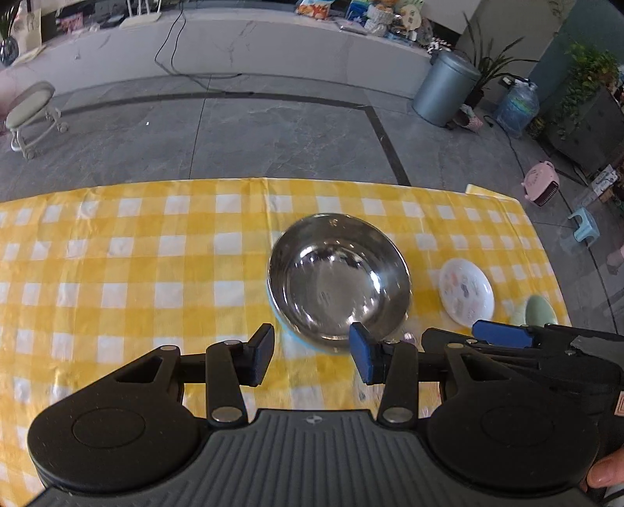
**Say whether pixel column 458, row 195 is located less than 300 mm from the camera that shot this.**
no

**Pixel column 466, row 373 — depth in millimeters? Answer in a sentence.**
Pixel column 466, row 373 is at a depth of 73 mm.

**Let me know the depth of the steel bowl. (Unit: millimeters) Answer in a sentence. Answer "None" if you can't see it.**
Relative to the camera, the steel bowl sits at a depth of 265 mm.

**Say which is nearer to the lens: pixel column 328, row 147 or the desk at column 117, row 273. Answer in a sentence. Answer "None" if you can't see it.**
Between pixel column 328, row 147 and the desk at column 117, row 273, the one more in the foreground is the desk at column 117, row 273.

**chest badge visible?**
no

